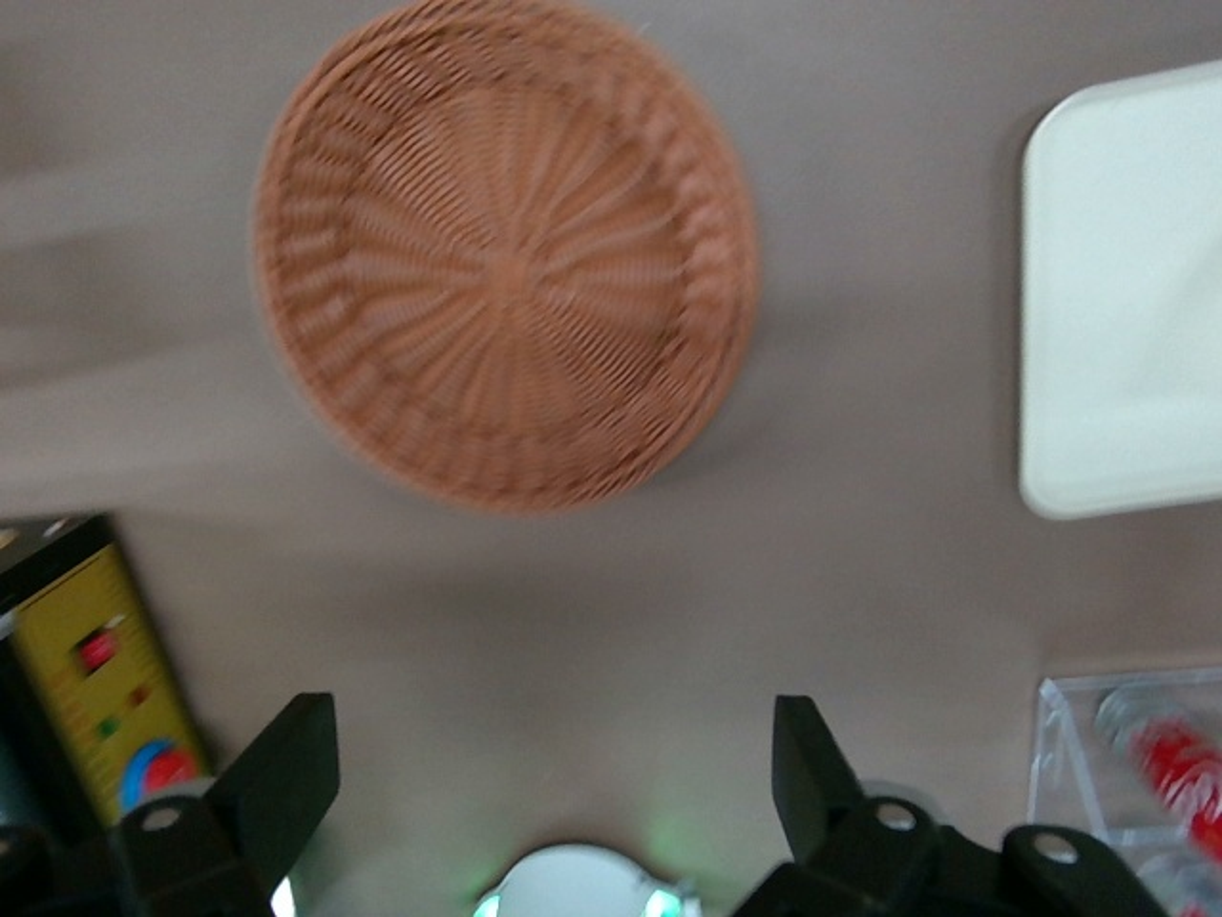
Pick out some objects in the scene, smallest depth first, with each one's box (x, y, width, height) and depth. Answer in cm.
round wicker basket: [254, 0, 502, 512], 46.3 cm
white tray: [1020, 61, 202, 457], 46.8 cm
red labeled bottle: [1096, 688, 126, 176], 49.1 cm
yellow and black box: [0, 516, 212, 326], 53.2 cm
clear plastic container: [1027, 669, 195, 248], 56.1 cm

